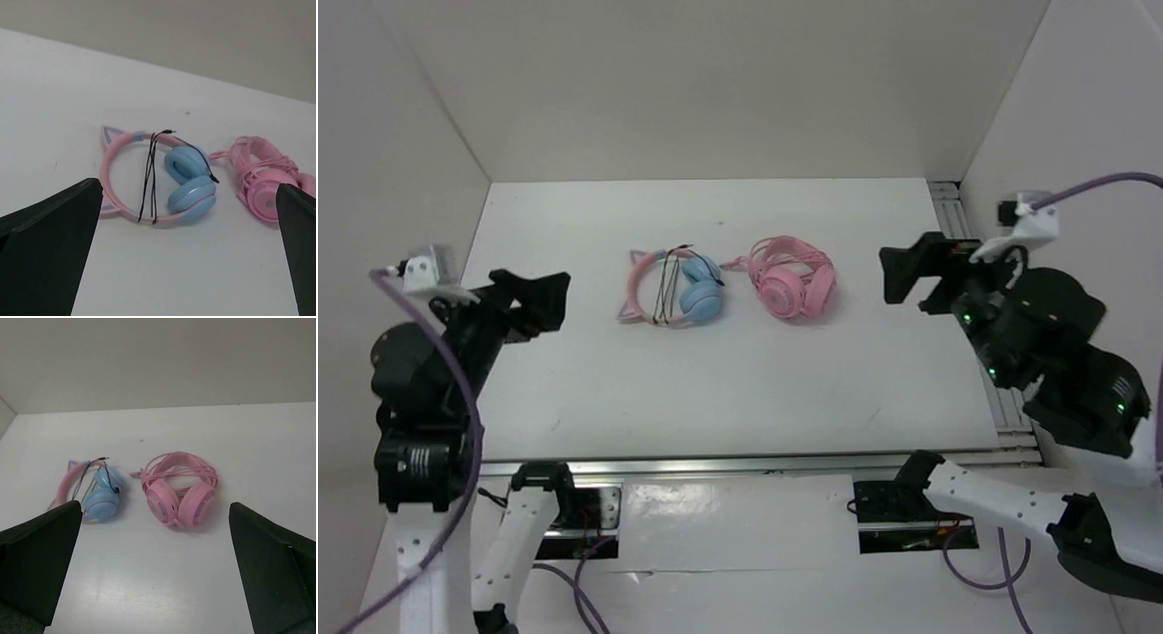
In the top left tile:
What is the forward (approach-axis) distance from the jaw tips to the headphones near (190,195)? Around 20.3 centimeters
